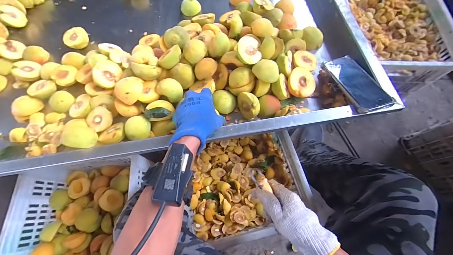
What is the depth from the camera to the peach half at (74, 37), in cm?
57.3
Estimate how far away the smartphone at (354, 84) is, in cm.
42.6
